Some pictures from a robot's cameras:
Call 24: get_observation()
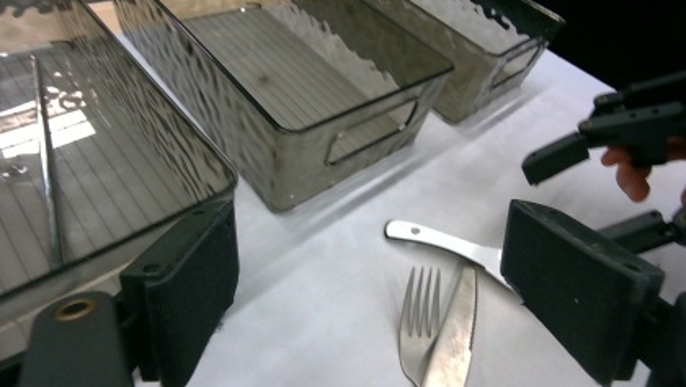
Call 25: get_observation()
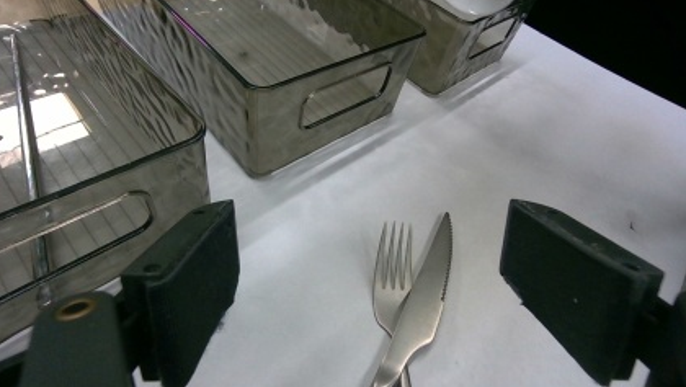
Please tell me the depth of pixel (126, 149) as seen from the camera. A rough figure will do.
234 mm

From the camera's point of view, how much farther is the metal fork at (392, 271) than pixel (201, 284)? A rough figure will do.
147 mm

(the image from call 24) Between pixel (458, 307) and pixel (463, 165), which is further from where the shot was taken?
Pixel (463, 165)

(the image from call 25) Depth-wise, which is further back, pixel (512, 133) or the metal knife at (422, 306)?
Pixel (512, 133)

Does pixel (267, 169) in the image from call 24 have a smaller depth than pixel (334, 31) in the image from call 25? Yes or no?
Yes

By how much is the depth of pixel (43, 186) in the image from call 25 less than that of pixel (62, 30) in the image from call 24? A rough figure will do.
80 mm

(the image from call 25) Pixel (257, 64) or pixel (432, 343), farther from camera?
Pixel (257, 64)

